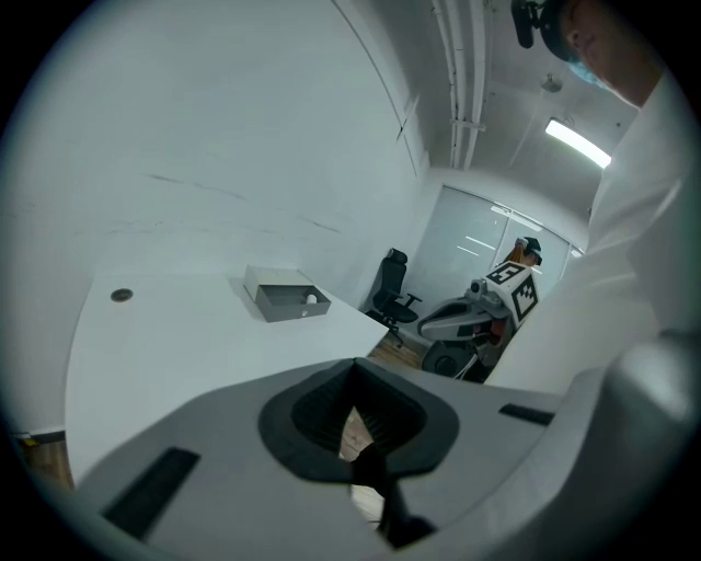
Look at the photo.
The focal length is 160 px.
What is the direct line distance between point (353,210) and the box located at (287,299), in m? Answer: 0.808 meters
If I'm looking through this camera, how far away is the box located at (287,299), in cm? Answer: 58.0 centimeters
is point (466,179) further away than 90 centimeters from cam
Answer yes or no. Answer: yes
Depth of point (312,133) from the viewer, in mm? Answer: 575 millimeters
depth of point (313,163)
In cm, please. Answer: 67.2 centimeters
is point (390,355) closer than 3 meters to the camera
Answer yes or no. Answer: yes
